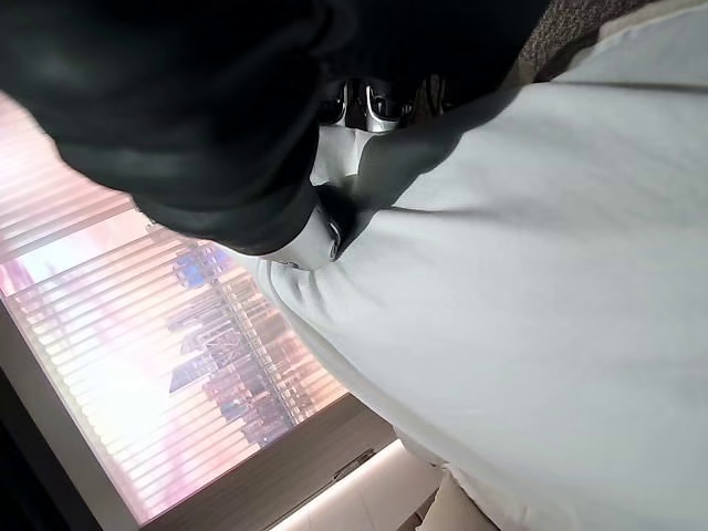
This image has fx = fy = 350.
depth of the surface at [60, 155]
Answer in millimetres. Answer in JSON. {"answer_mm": 61}
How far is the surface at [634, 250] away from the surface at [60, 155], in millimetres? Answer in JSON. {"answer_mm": 130}
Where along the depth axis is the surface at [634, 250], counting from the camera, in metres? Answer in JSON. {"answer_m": 0.092}
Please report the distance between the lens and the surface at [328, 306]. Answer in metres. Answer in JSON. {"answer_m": 0.111}
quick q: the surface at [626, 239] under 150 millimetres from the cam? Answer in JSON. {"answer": true}
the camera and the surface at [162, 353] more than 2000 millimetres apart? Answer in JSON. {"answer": false}
